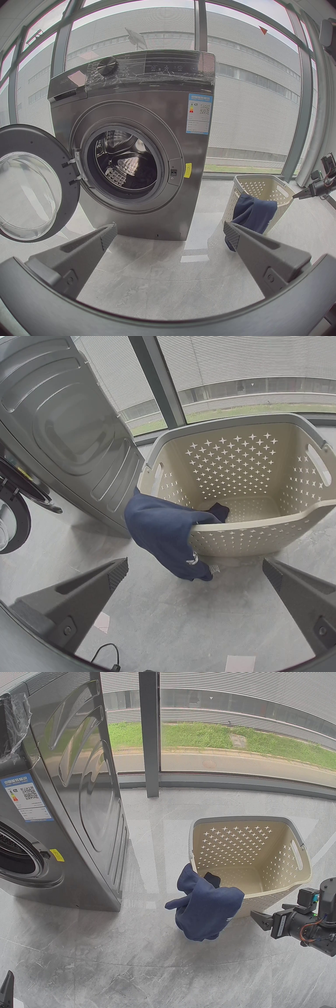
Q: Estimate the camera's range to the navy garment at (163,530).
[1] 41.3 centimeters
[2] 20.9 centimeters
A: 2
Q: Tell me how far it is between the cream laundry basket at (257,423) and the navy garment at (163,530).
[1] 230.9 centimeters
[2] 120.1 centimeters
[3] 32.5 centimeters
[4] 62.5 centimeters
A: 3
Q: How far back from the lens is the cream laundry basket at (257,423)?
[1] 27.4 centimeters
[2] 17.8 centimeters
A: 1
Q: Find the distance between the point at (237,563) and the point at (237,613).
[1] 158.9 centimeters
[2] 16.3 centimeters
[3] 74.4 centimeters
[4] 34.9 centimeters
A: 2
